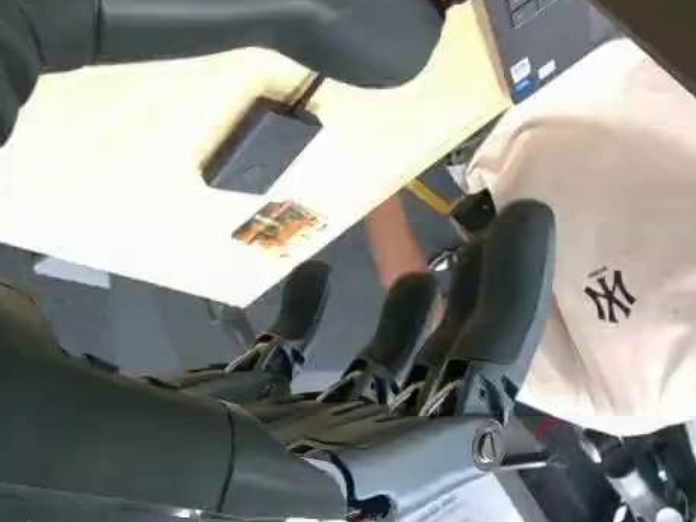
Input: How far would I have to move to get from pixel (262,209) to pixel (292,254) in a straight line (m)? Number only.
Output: 0.092
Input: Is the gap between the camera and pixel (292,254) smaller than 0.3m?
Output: no
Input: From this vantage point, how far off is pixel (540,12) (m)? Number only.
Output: 0.452
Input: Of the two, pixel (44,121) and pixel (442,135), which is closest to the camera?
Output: pixel (44,121)
